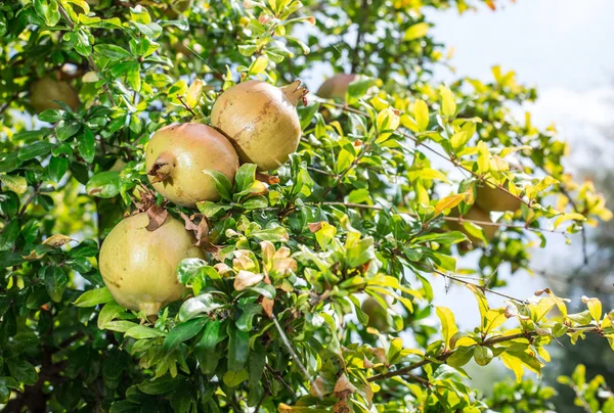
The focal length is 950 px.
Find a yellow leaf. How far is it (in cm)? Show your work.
Pixel: (446, 324)
Edges: (443, 307), (448, 348)
Size in the image = √((448 - 443)² + (348 - 307)²) = 41 px
Actual size ≈ 3.7 cm
Distance = focal length · actual size / size in the image = 950 · 3.7 / 41 = 85.7 cm
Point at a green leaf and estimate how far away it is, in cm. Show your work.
Pixel: (199, 306)
Edges: (179, 313), (219, 299)
Size in the image = √((219 - 179)² + (313 - 299)²) = 42 px
Actual size ≈ 3.1 cm
Distance = focal length · actual size / size in the image = 950 · 3.1 / 42 = 70.1 cm
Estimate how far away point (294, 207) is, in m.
0.833
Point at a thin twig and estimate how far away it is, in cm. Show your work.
Pixel: (444, 218)
Edges: (307, 203), (565, 232)
Size in the image = √((565 - 307)² + (232 - 203)²) = 260 px
Actual size ≈ 25.4 cm
Distance = focal length · actual size / size in the image = 950 · 25.4 / 260 = 92.8 cm
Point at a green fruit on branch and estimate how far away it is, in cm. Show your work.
Pixel: (145, 262)
Edges: (120, 304), (173, 218)
Size in the image = √((173 - 120)² + (304 - 218)²) = 101 px
Actual size ≈ 8.0 cm
Distance = focal length · actual size / size in the image = 950 · 8.0 / 101 = 75.2 cm
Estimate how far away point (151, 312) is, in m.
0.760
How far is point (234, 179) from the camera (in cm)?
78.1
